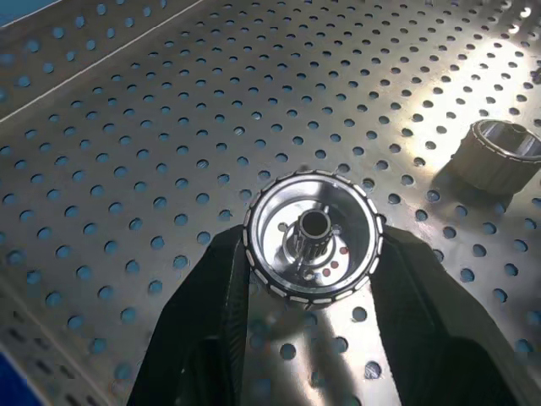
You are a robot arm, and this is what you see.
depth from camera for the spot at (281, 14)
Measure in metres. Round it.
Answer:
About 0.25 metres
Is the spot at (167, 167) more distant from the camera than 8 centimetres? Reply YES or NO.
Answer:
YES
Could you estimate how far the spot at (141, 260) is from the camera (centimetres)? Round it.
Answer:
About 15 centimetres
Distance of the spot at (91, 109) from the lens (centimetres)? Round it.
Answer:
About 20 centimetres
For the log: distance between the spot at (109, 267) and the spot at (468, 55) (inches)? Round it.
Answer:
About 10 inches
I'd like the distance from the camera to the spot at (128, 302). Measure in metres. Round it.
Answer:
About 0.15 metres
